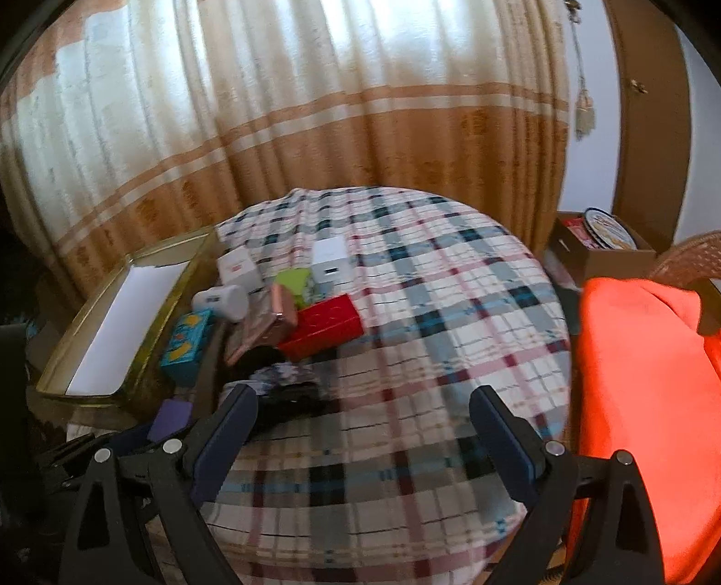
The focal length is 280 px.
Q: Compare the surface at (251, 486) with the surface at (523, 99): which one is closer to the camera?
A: the surface at (251, 486)
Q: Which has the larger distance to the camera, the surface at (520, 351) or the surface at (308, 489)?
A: the surface at (520, 351)
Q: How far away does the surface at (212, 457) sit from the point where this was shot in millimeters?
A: roughly 65 mm
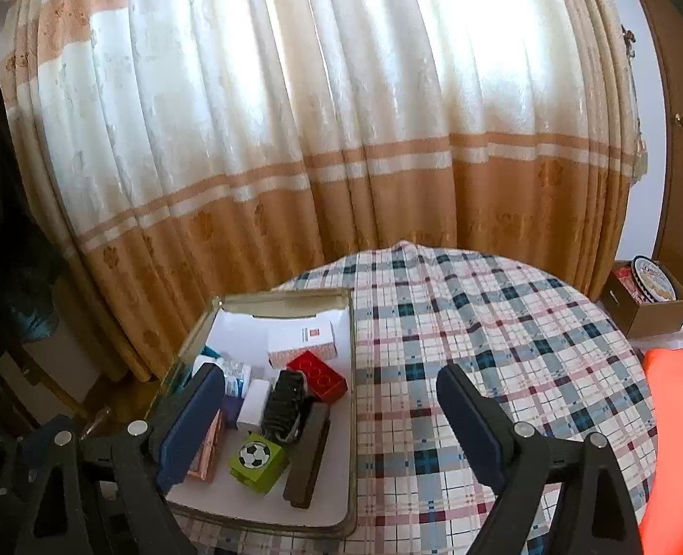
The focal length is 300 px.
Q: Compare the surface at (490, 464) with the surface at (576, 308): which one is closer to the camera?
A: the surface at (490, 464)
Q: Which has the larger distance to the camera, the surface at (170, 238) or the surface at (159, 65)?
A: the surface at (170, 238)
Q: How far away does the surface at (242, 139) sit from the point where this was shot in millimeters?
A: roughly 595 mm
